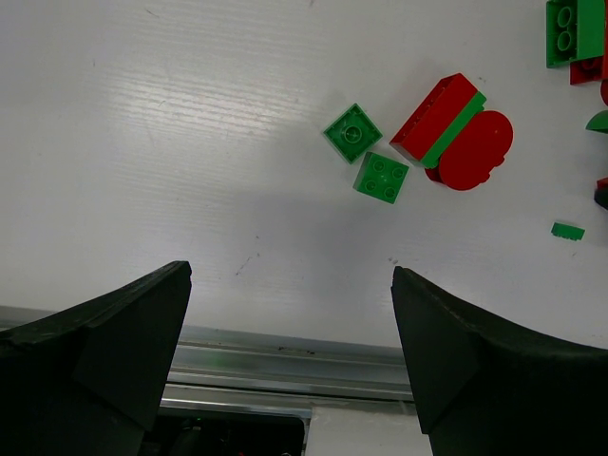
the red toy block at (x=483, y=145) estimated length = 2.5 inches
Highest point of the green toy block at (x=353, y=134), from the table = 0.9 inches
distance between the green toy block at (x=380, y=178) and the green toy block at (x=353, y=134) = 1.5 inches
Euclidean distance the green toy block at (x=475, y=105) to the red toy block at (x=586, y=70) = 3.9 inches
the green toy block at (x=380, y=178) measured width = 1.3 inches
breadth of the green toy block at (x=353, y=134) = 1.3 inches
